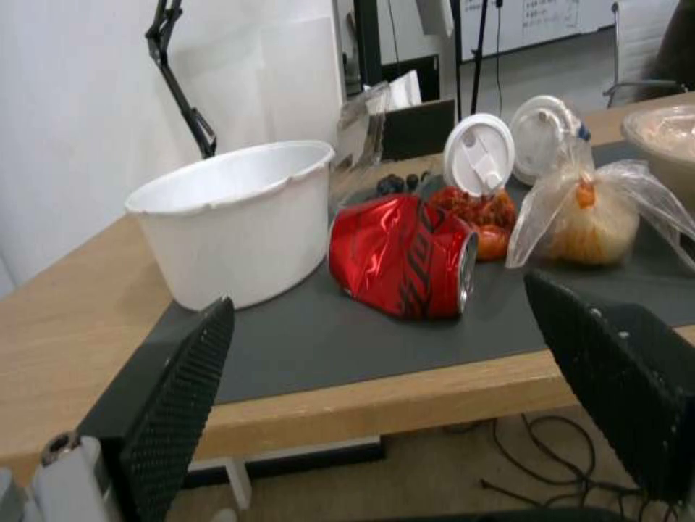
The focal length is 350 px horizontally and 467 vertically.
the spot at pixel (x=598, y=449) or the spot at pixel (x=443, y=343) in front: the spot at pixel (x=443, y=343)
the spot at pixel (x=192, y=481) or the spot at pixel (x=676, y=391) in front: the spot at pixel (x=676, y=391)
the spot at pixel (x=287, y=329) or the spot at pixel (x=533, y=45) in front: the spot at pixel (x=287, y=329)
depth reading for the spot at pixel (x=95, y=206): 34.0 in
